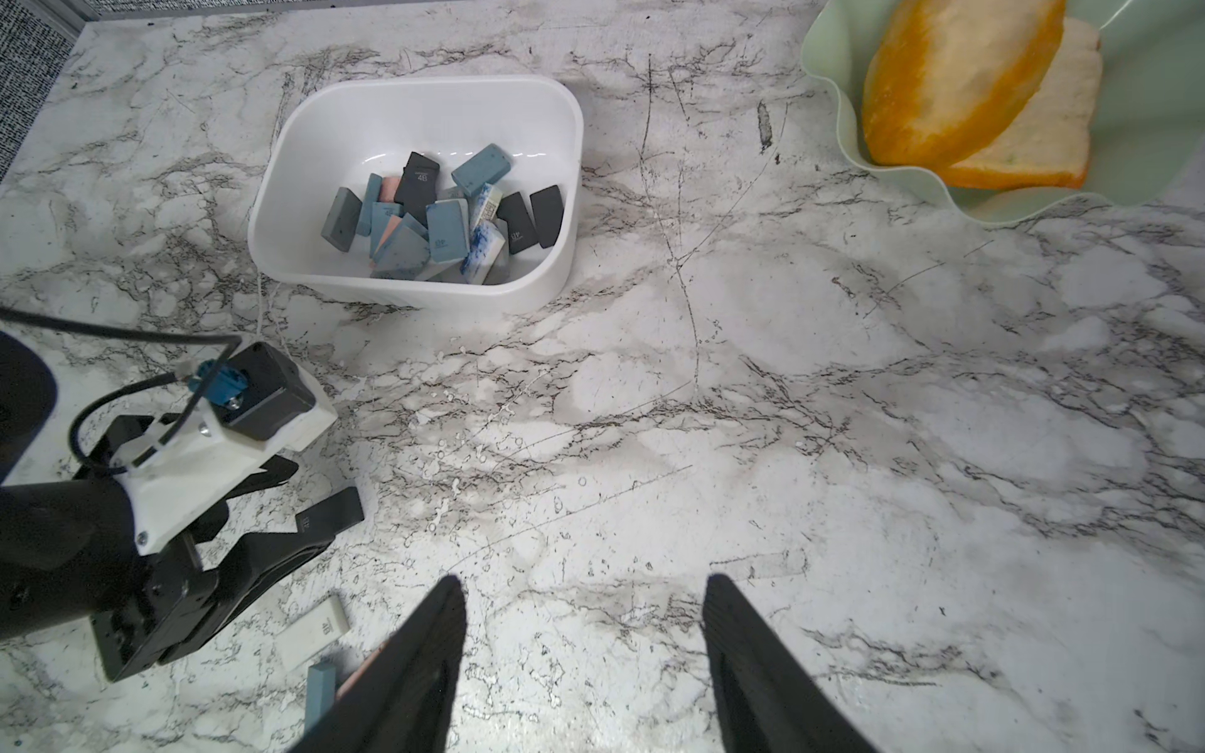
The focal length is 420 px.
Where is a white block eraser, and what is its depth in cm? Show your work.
Position in the image: (303, 639)
Opposite edges: (279, 655), (342, 610)
Size in pixels = sqrt((342 - 279)**2 + (655 - 610)**2) = 77 px
Real size ~ 5.1 cm
Depth = focal length * real size / size in pixels = 420 * 5.1 / 77 = 27.8 cm
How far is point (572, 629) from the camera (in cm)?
27.2
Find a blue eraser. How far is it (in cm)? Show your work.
Position in the image: (487, 165)
Opposite edges: (459, 186), (504, 154)
Size in pixels = sqrt((504 - 459)**2 + (186 - 154)**2) = 55 px
Real size ~ 4.7 cm
Depth = focal length * real size / size in pixels = 420 * 4.7 / 55 = 35.9 cm
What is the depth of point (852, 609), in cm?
25.2
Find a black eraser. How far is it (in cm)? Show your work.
Position in the image: (512, 210)
Opposite edges: (506, 196), (525, 248)
Size in pixels = sqrt((525 - 506)**2 + (248 - 196)**2) = 55 px
Real size ~ 4.6 cm
Depth = focal length * real size / size in pixels = 420 * 4.6 / 55 = 35.1 cm
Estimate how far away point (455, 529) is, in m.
0.30
